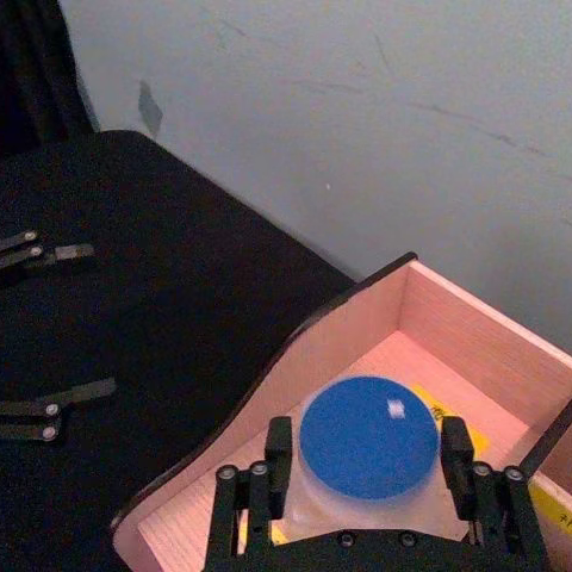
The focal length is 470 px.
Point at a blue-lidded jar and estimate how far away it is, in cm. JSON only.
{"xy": [368, 436], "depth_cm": 15.2}
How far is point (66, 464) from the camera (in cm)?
30.6
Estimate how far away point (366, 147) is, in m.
0.370
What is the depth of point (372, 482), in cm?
14.5
